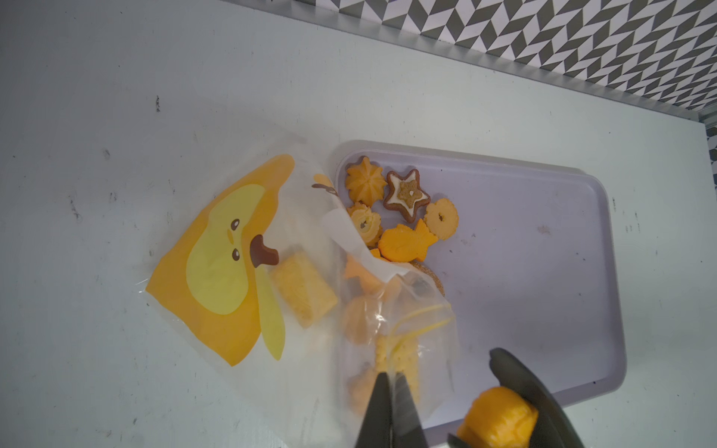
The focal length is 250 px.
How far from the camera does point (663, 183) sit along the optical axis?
45.1 centimetres

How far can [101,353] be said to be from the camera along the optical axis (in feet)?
0.60

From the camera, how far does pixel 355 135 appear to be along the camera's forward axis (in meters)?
0.27

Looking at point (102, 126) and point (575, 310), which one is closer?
point (102, 126)

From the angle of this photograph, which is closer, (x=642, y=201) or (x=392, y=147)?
(x=392, y=147)

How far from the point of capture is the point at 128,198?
19.9cm

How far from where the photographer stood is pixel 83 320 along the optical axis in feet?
0.60

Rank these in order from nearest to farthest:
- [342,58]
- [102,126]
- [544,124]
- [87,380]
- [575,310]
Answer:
[87,380], [102,126], [342,58], [575,310], [544,124]

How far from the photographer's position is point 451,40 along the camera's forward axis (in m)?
0.32

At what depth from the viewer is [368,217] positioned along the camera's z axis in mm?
245

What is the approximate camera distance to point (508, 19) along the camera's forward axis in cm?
29.9

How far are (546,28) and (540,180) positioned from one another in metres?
0.17

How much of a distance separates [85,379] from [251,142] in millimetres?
207

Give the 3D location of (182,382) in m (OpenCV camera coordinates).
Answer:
(-0.153, 0.106, 0.196)

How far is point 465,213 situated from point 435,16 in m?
0.21

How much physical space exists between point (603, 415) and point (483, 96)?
432 mm

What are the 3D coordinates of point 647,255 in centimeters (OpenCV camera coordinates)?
(44.0, 2.6, 40.7)
